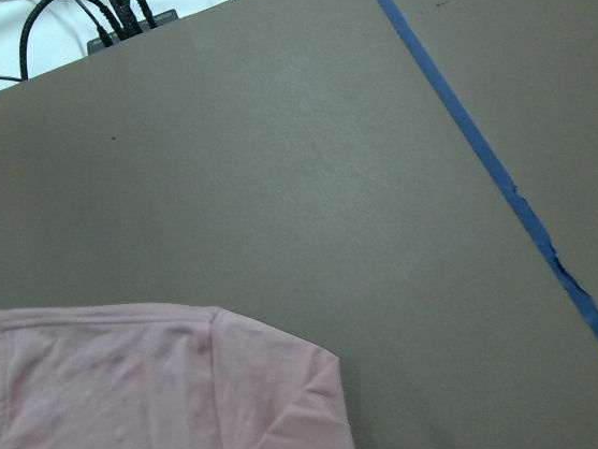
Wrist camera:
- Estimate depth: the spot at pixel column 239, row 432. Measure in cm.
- ~25.6 cm
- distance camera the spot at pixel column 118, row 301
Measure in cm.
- ~29.1 cm
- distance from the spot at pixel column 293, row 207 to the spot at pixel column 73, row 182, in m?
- ~0.147 m
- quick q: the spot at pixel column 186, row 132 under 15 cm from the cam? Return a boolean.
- False
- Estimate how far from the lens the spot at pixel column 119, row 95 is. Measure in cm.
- ~35.0 cm
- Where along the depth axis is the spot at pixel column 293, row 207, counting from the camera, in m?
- ~0.304 m
